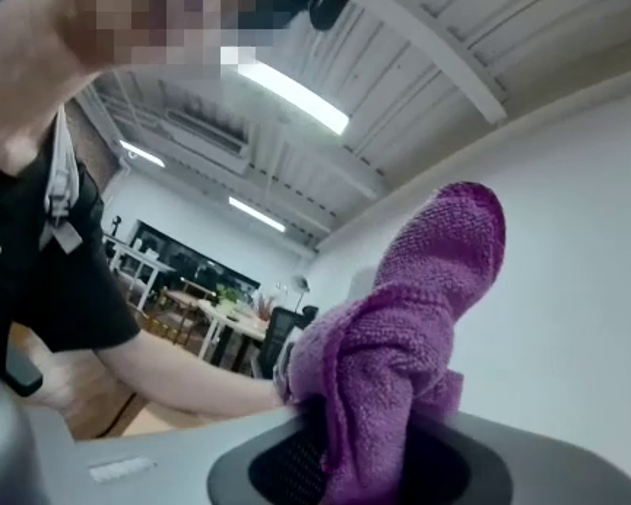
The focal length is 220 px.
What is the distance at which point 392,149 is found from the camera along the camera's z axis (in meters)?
2.090

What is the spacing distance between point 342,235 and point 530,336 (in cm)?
274.5

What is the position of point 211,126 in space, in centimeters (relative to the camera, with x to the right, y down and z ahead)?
(-144.7, -171.4, 286.9)

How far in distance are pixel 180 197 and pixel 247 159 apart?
202.0 cm

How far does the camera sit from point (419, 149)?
192.2cm

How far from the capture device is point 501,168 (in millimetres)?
1037

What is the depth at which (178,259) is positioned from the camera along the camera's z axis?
405.0 cm

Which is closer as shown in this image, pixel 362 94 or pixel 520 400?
pixel 520 400

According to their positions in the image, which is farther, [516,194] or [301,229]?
[301,229]

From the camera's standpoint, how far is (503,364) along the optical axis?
59.3cm

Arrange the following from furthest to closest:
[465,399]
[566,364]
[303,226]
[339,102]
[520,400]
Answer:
[303,226], [339,102], [465,399], [520,400], [566,364]

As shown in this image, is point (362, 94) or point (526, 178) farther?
point (362, 94)

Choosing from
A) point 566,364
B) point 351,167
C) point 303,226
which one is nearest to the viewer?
point 566,364

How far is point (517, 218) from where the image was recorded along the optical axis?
2.699ft

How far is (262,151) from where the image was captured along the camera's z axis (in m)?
2.971

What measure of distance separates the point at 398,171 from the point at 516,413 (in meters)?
2.375

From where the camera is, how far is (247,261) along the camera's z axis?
4395mm

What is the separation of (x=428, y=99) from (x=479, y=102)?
0.491 m

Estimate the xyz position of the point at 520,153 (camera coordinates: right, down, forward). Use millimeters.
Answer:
(1133, -643, 924)

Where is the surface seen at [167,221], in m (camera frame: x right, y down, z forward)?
(-2.952, -0.690, 4.261)

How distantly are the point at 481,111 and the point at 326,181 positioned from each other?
2.089 metres

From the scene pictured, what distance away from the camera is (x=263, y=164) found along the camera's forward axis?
322.4 cm

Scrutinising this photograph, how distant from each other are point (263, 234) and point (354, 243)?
2.389 meters
